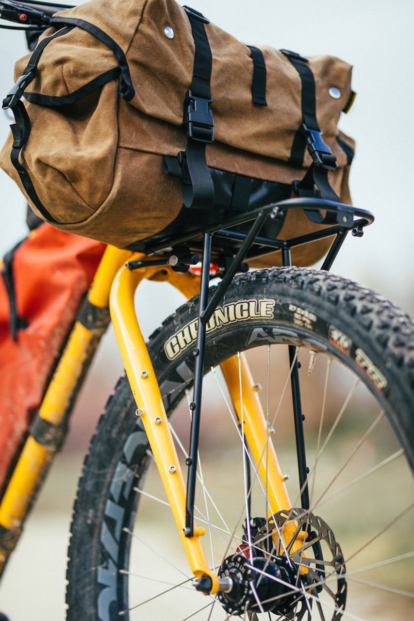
open gripper how much for the side release buckle at (198,118) (mm)? Just the number.

35

For a 30 millimeters opening, is the front hub narrow enough?

No.

Please tell me the depth of the front hub as seen from the camera. Report lengths in mm. Just the number.

875

What is the length of the side release buckle at (198,118) at its widest or tallest, whichever is longer (mm)? Just the number.

65

How far does the black nylon strap at (197,120) lie from the point of view of this shot (mm)? Just the number.

944

Where along the depth axis is the spoke at (245,463), counting from the camera (mm)? Just the number.

993

